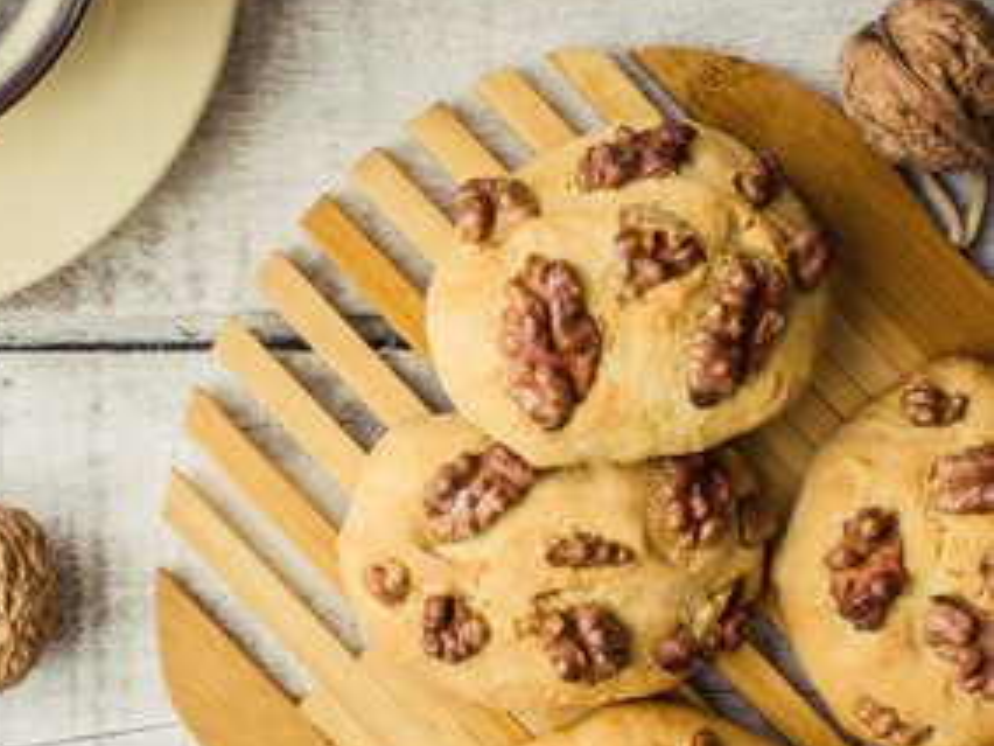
the walnut half seen at (547, 341) depth = 71 cm
pixel (488, 309) depth = 72 cm
the baked pastry with walnuts seen at (551, 569) depth = 73 cm
pixel (855, 246) depth = 77 cm
